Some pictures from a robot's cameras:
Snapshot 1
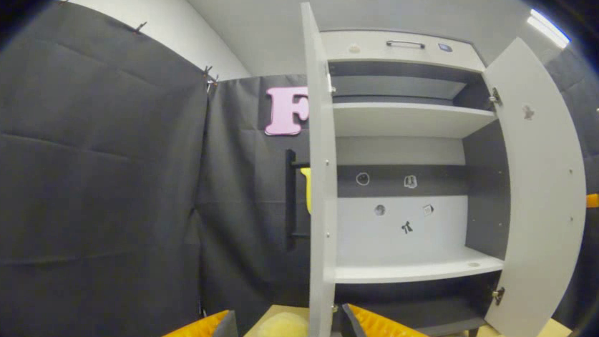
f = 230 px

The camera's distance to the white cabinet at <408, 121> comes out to 615 millimetres.
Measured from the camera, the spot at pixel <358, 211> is 757 millimetres away.
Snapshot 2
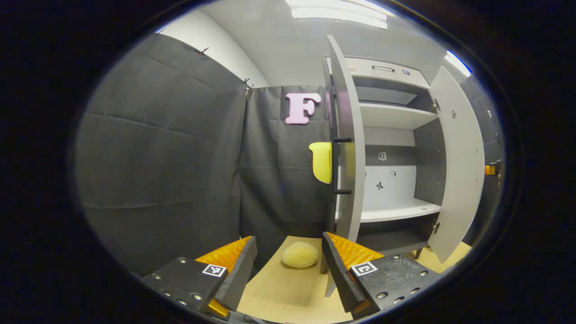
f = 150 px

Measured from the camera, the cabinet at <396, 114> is 459 millimetres away.
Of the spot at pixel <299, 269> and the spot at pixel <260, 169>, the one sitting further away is the spot at pixel <260, 169>.
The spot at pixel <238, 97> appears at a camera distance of 1064 millimetres.
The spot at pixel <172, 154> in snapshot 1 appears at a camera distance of 941 millimetres.
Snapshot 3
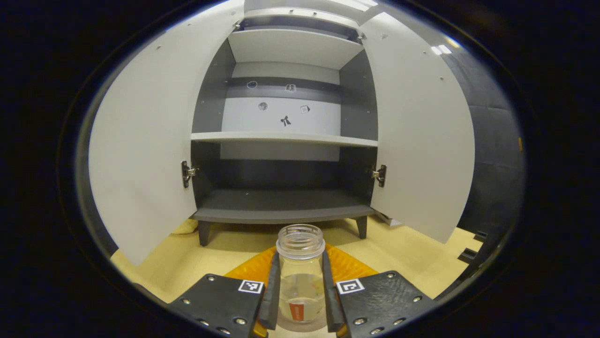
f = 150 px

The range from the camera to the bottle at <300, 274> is 91 millimetres.
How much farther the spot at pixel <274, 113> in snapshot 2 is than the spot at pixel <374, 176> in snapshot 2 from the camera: 450 millimetres.
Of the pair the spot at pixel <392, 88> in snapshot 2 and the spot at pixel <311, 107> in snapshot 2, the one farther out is the spot at pixel <311, 107> in snapshot 2.
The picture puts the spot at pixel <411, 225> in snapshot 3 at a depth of 238 millimetres.
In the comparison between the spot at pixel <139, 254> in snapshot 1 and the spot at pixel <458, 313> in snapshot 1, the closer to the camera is the spot at pixel <458, 313> in snapshot 1.
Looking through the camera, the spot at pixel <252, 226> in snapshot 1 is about 1024 millimetres away.
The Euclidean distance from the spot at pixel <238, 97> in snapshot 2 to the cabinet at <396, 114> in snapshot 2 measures 1151 millimetres.
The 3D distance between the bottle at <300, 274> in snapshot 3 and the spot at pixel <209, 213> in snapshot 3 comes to 327 millimetres.
